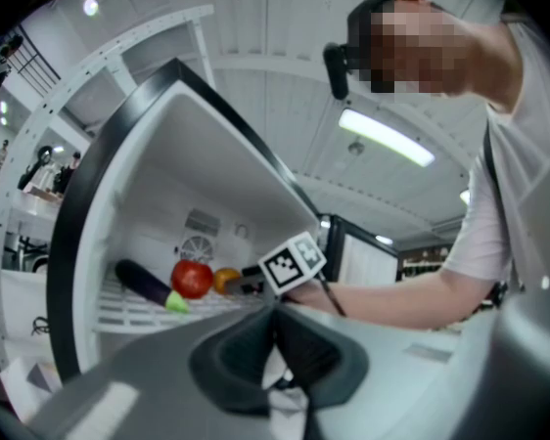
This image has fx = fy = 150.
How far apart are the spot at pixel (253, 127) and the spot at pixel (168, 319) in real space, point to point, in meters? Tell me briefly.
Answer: Roughly 2.40 m.
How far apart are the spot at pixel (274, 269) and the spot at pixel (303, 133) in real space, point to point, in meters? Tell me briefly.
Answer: Roughly 2.18 m.
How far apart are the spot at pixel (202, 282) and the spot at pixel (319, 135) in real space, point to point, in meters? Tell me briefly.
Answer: Roughly 2.23 m.
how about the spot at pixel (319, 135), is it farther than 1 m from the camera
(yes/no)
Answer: Yes
